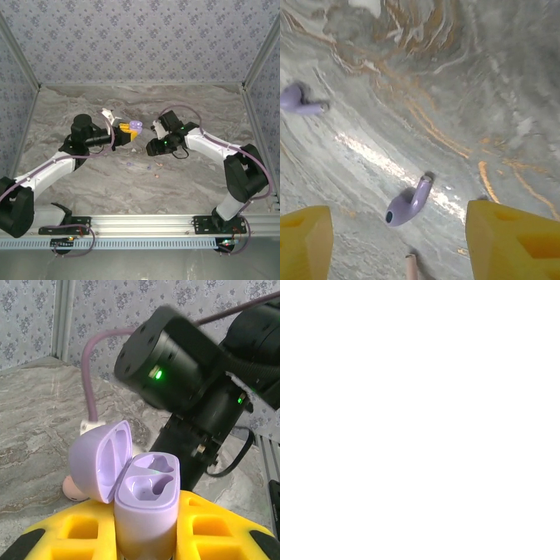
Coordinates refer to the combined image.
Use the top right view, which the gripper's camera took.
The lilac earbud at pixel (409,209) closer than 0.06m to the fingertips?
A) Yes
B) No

B

